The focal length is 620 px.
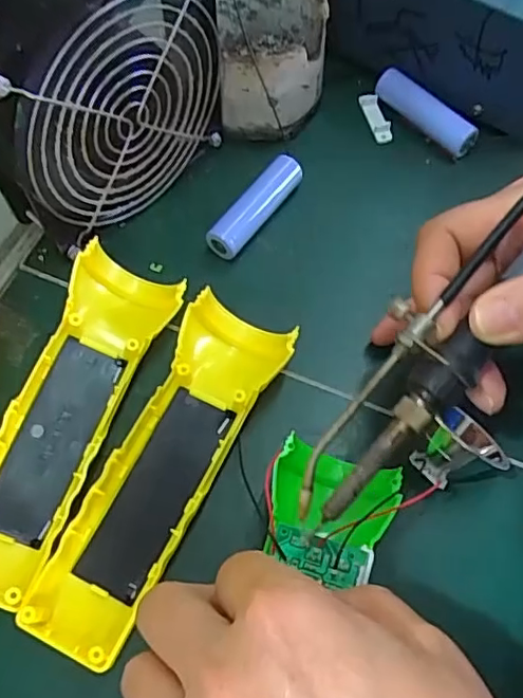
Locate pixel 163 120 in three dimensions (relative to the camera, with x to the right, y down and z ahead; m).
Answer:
(-0.048, -0.112, 0.307)

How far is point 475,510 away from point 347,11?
0.946ft

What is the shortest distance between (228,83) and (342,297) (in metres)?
0.128

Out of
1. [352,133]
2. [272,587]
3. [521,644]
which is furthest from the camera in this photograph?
[352,133]

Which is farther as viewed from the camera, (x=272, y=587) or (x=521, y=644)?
(x=521, y=644)

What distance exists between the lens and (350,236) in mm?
339

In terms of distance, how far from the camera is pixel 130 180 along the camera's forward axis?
0.318 m

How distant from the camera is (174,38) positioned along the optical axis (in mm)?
278

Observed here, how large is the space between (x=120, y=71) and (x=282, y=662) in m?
0.239

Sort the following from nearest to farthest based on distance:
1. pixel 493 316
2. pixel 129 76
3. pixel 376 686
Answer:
pixel 376 686 < pixel 493 316 < pixel 129 76

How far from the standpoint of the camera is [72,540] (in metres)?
0.251

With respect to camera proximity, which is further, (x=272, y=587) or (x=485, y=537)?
(x=485, y=537)

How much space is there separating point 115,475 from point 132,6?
0.621 feet

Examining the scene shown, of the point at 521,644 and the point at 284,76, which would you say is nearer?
the point at 521,644

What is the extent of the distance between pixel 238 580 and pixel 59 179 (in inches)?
7.54

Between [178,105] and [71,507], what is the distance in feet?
0.645

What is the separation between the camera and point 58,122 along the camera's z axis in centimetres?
25.8

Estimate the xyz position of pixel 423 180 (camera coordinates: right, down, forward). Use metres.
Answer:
(0.092, -0.095, 0.354)

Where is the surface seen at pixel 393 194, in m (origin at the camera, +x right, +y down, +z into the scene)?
(0.074, -0.087, 0.350)

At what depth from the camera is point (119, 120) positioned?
28.3 cm

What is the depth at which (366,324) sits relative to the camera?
311 mm

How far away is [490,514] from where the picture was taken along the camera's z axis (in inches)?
10.66

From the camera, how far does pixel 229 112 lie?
346 mm
